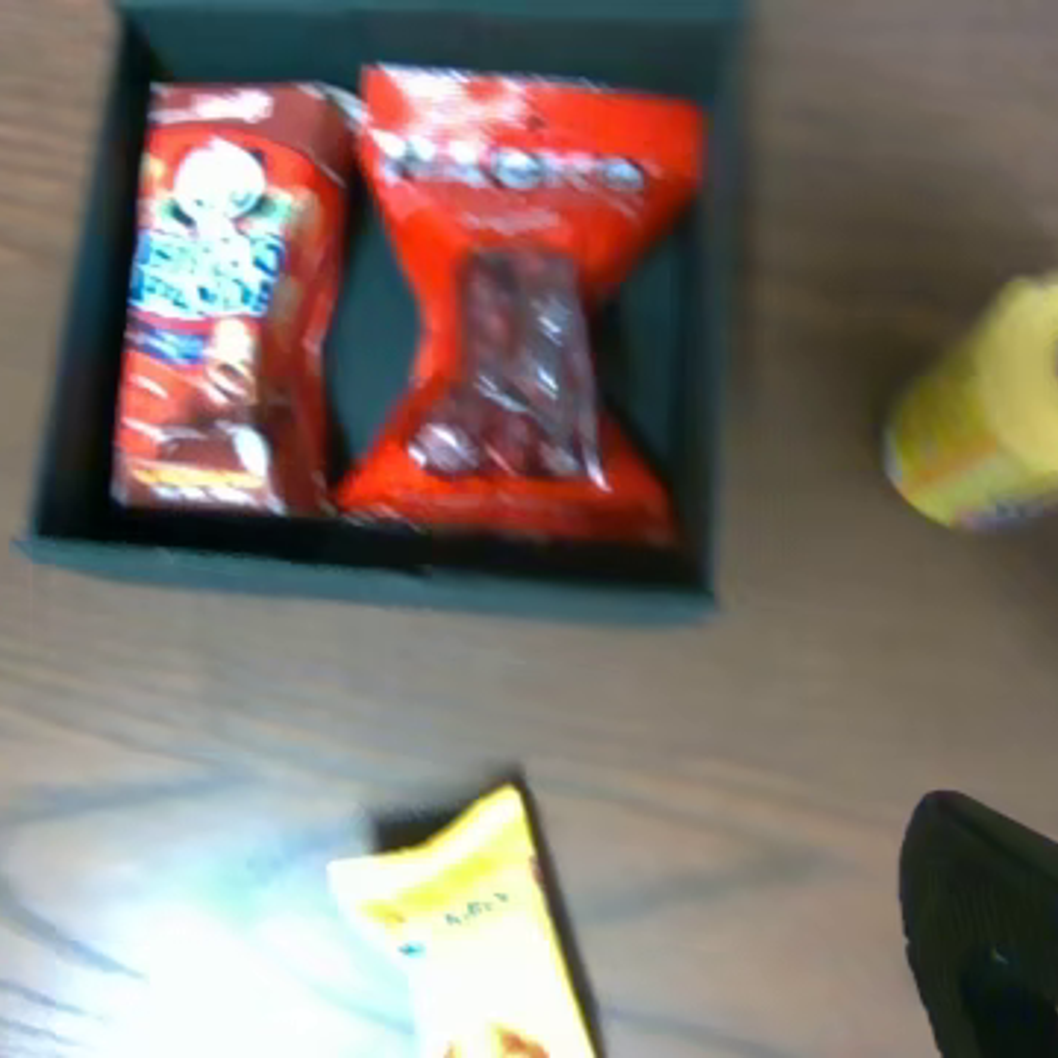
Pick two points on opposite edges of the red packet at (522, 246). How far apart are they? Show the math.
Actual span: about 14.9 cm
Edges: (503, 534), (534, 80)
Span in the image = sqrt((534 - 503)^2 + (534 - 80)^2) = 455 px
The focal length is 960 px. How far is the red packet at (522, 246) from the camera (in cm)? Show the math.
Distance from the camera = focal length * actual span / span in the image = 960 * 14.9 / 455 = 31.4 cm
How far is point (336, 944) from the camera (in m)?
0.317
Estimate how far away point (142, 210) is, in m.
0.321
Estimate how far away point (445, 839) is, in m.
0.302
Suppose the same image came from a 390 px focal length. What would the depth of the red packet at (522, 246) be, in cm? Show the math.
Distance from the camera = focal length * actual span / span in the image = 390 * 14.9 / 455 = 12.8 cm
